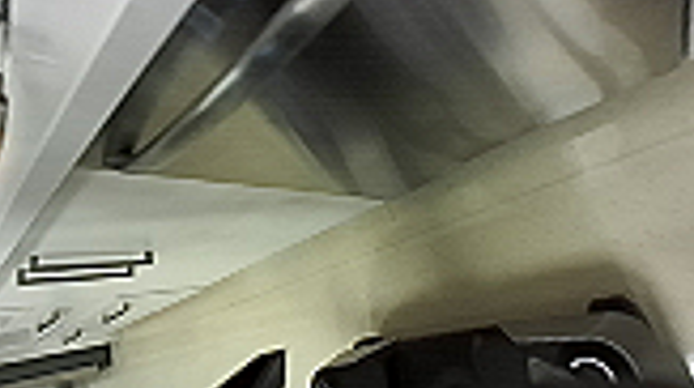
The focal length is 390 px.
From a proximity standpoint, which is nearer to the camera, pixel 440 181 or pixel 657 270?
pixel 657 270

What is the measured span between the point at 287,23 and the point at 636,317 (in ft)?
2.342

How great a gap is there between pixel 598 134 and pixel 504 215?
252 mm

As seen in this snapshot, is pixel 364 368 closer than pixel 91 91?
No

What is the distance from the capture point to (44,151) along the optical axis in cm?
42.6

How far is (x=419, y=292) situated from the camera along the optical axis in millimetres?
1041

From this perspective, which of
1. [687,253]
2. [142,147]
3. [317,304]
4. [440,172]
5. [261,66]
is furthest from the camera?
[317,304]

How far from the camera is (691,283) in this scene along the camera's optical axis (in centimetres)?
68.2

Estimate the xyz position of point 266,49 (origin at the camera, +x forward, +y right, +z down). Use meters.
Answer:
(0.297, -0.062, -0.112)

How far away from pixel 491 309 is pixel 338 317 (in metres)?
0.514

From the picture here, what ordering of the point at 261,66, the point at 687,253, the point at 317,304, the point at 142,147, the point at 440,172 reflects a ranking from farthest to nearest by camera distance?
the point at 317,304
the point at 440,172
the point at 687,253
the point at 142,147
the point at 261,66

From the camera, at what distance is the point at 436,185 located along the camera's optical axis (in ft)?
3.336

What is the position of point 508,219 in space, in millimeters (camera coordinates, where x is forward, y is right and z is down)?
(893, 376, 60)

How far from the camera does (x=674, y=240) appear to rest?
703 mm

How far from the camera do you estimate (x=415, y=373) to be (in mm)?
778

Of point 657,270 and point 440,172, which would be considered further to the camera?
point 440,172

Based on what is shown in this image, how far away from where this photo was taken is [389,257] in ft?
3.654

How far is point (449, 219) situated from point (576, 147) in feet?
1.081

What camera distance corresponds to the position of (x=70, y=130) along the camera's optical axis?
0.398 metres

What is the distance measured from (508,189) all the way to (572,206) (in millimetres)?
135

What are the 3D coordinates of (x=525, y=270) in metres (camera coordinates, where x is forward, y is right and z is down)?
(0.865, 0.403, 0.173)

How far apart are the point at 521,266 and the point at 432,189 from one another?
288 mm

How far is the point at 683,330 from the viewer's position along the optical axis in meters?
0.684
